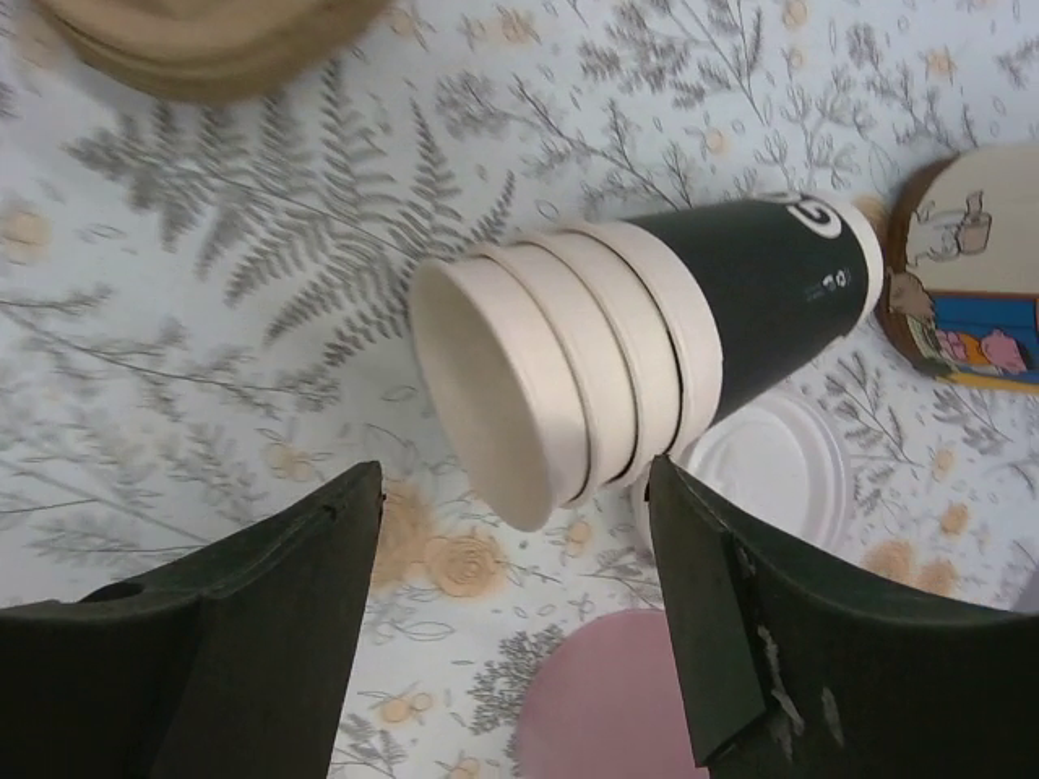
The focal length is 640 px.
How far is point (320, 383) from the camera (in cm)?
23.3
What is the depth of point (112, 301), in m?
0.206
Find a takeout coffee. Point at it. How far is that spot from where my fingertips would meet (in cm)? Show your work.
Where the fingertips would meet: at (514, 478), depth ≈ 14.9 cm
Takeout coffee: at (582, 349), depth ≈ 15.8 cm
Forward = object depth - fingertip depth = 15.8 - 14.9 = 0.9 cm
Right of the fingertips ≈ 1.7 cm
Down from the fingertips ≈ -3.1 cm
Straight-line distance = sqrt(forward^2 + right^2 + down^2) = sqrt(0.9^2 + 1.7^2 + (-3.1)^2) = 3.6 cm
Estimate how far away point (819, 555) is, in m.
0.091
